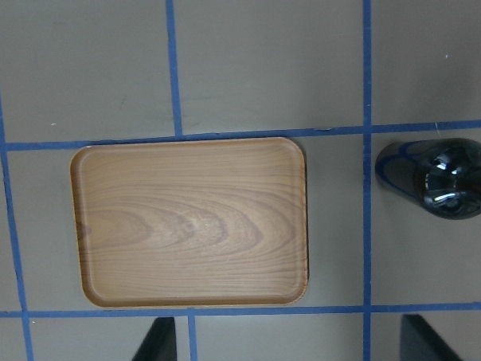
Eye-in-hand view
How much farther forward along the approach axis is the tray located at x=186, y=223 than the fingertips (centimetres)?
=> about 33.8cm
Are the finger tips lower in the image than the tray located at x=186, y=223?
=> yes
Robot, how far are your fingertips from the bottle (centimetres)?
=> about 22.4cm
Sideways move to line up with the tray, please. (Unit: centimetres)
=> left: 10.8cm
